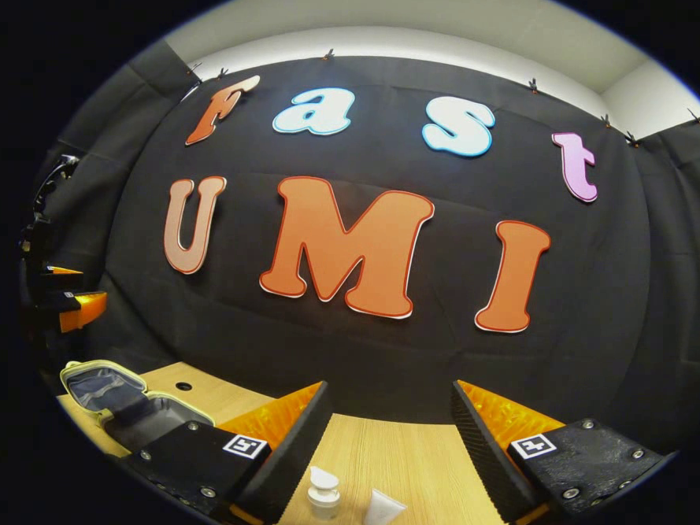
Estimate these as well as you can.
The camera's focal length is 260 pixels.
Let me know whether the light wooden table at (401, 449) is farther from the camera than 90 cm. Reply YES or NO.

NO

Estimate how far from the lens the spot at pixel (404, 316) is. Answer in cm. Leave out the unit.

52.9

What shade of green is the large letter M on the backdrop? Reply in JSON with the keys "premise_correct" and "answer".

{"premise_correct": false, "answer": "The letter M is orange, not green."}

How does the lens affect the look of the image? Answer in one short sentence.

The wide fisheye lens curves the scene and leaves the corners dark.

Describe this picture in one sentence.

A fisheye view from a gripper shows its two black and orange jaws over a light wooden table with an open case and small white containers, facing a black cloth backdrop with colourful letters spelling "Fast UMI".

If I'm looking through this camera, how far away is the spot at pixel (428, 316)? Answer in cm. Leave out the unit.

52.7

